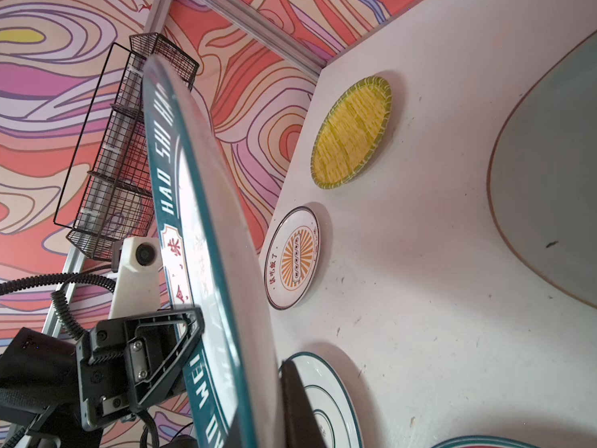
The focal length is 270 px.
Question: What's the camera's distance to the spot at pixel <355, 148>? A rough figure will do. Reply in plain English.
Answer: The distance from the camera to the spot at pixel <355, 148> comes out to 44 centimetres.

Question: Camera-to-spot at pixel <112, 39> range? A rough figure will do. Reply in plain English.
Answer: Relative to the camera, the spot at pixel <112, 39> sits at a depth of 50 centimetres.

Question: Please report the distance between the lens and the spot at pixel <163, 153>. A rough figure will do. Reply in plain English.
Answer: The distance from the camera to the spot at pixel <163, 153> comes out to 14 centimetres.

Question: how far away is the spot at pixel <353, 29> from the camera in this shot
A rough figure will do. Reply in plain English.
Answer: The z-distance from the camera to the spot at pixel <353, 29> is 57 centimetres.

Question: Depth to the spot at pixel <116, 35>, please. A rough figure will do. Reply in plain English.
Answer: The picture puts the spot at pixel <116, 35> at a depth of 51 centimetres.

